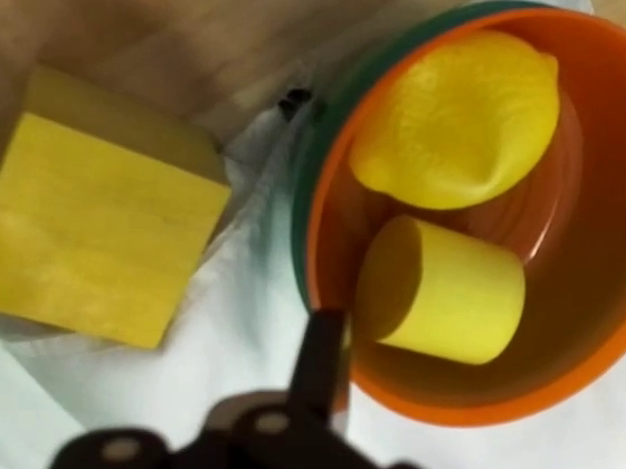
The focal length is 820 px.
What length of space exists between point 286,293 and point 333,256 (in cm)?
3.5

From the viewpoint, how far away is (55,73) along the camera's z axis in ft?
0.784

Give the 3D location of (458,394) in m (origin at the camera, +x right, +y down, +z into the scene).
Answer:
(0.044, 0.049, 0.245)

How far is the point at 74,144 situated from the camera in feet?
0.667

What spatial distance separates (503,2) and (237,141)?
9.3 centimetres

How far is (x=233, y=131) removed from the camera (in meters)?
0.263

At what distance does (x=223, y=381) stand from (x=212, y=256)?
45 millimetres

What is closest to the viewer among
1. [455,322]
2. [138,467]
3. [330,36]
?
[138,467]

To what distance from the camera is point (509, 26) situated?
214mm

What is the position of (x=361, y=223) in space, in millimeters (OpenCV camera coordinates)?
(15, -3, 252)

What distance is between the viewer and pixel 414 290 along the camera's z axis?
0.751 feet

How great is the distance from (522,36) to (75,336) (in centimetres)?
14.6

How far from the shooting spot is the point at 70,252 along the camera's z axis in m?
0.213

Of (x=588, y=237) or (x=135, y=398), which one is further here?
(x=588, y=237)

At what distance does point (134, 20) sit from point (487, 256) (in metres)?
0.122

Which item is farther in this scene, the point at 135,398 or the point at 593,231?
the point at 593,231

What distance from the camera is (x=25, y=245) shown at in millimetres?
210

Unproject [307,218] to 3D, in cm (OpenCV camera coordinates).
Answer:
(-0.1, -0.4, 20.7)

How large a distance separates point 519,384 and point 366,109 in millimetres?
102

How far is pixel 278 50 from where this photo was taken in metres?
0.257

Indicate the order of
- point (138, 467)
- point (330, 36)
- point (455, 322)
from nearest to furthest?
point (138, 467) → point (455, 322) → point (330, 36)

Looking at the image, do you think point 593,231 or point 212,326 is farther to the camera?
point 593,231

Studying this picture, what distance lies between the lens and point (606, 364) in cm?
25.2
